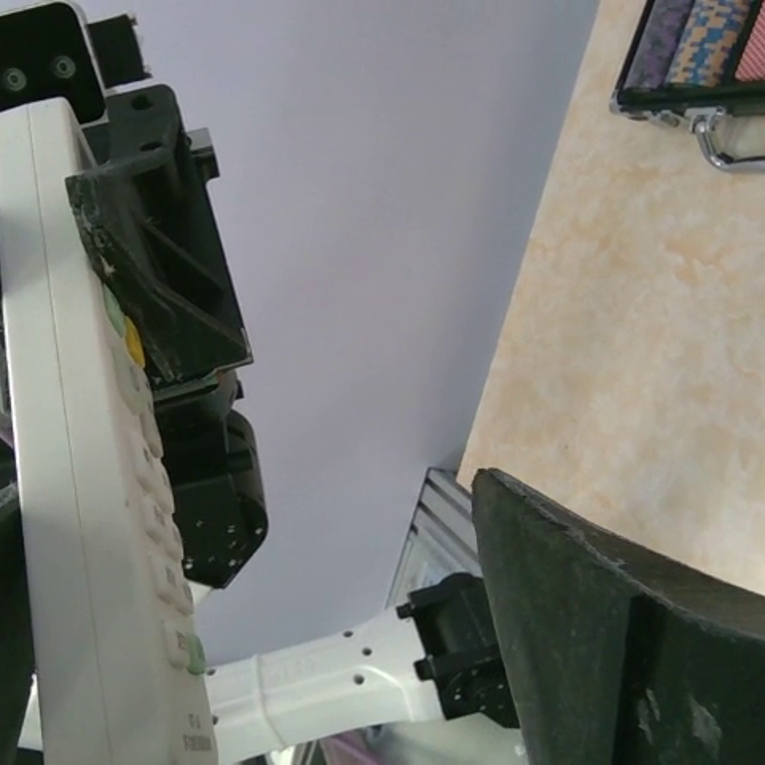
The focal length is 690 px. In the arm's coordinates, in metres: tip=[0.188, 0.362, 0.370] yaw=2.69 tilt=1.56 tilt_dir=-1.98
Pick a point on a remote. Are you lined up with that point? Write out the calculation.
Remote: pixel (93, 478)
Where the gripper would land if it went straight down: (272, 482)
Gap right in the image ≈ 0.018 m, ignoring height (the point only appears left of the landing spot because of the viewpoint)
Gap up in the image ≈ -0.017 m
Image right, in the arm's axes = (cos(yaw), sin(yaw)) = (cos(2.69), sin(2.69)) = (-0.900, 0.436)
Image up, in the arm's axes = (-sin(yaw), cos(yaw)) = (-0.436, -0.900)
Move = gap right × image right + gap up × image up = 0.018 × (-0.900, 0.436) + (-0.017) × (-0.436, -0.900) = (-0.009, 0.023) m
Target = tip + move = (0.188, 0.362) + (-0.009, 0.023) = (0.179, 0.385) m
Length of the move = √((-0.009)² + 0.023²) = 0.025 m
Lined up (within 0.02 m)? 0.025 ≥ 0.02, so no
